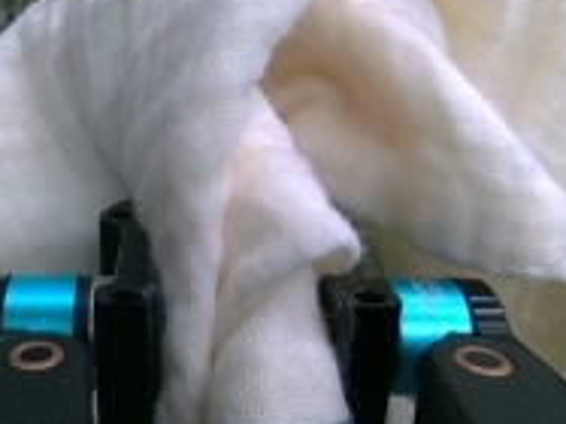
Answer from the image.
The range from the camera to the spot at pixel 207,328 is 82 millimeters.
The distance between the camera and the spot at pixel 62,201 comes out to 110 millimeters.
The spot at pixel 334,334 is at a depth of 86 millimeters.
Seen from the camera, the spot at pixel 180,358 lies at a depth of 81 millimeters.
The depth of the spot at pixel 19,174 is 108 millimeters.
